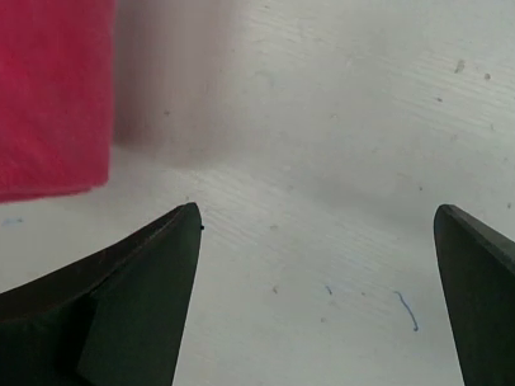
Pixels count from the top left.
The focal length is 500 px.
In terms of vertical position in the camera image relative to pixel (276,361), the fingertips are further up.
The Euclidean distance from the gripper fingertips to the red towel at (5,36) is 15.0 cm.
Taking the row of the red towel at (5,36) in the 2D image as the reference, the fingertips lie below it.
